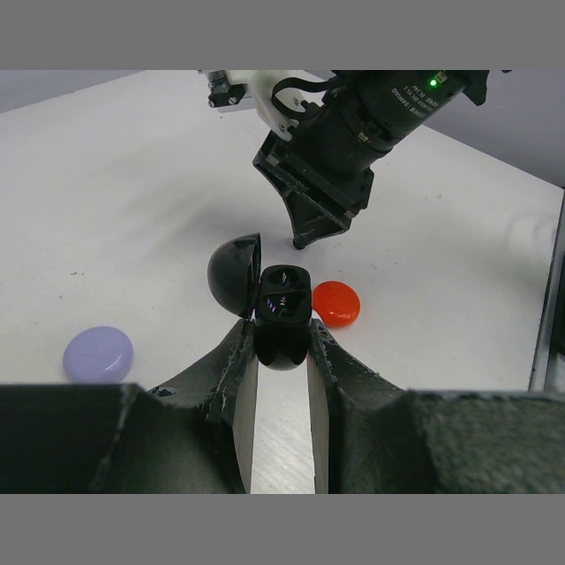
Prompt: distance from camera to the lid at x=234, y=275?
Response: I'd estimate 13 cm.

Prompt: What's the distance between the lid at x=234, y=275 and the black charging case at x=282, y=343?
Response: Best guess: 3 cm.

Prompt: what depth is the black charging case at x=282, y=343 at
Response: It's about 12 cm away.

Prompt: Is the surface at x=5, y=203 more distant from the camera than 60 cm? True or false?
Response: False.

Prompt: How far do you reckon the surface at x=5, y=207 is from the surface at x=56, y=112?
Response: About 20 cm apart.

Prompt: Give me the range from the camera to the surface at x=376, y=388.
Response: Its depth is about 8 cm.

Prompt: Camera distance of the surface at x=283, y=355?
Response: About 13 cm.

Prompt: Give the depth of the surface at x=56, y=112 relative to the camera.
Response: It's 48 cm away.

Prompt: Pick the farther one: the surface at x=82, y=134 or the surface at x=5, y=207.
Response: Looks like the surface at x=82, y=134.

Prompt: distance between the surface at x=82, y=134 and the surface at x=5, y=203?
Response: Around 15 cm, point to point.

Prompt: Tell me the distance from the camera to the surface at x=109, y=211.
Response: Depth: 38 cm.

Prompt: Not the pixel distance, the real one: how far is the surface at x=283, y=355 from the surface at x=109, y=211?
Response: Straight line: 33 cm.

